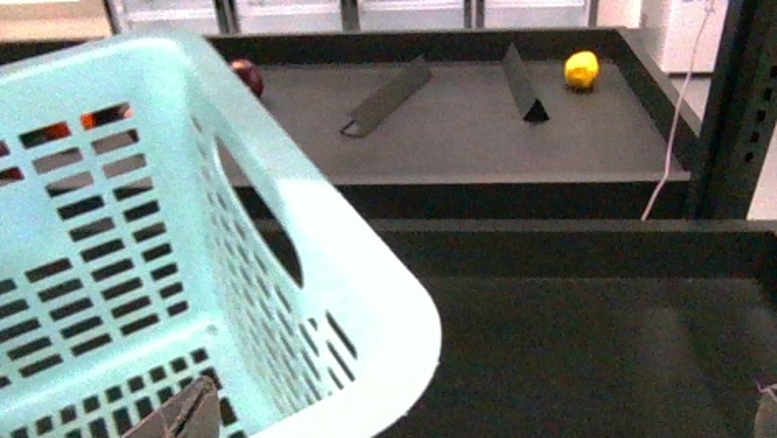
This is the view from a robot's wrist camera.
Prompt: A puck slides from the basket at (91, 269) horizontally toward the right border of the image. Will it go over the image's central vertical line?
Response: Yes.

Prompt: Suppose the image is mirrored so that its left and right trade places. Is the basket at (91, 269) then on the right or left side?
Response: Right.

